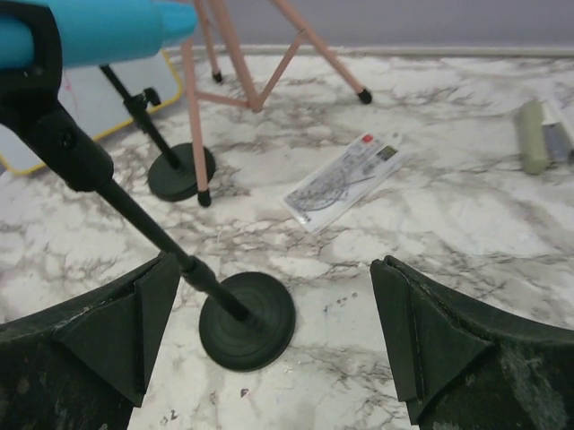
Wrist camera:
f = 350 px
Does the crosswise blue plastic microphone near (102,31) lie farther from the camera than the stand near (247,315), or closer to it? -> Closer.
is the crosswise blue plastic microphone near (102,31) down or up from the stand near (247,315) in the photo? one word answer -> Up.
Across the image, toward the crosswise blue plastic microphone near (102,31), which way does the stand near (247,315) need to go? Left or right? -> Left.
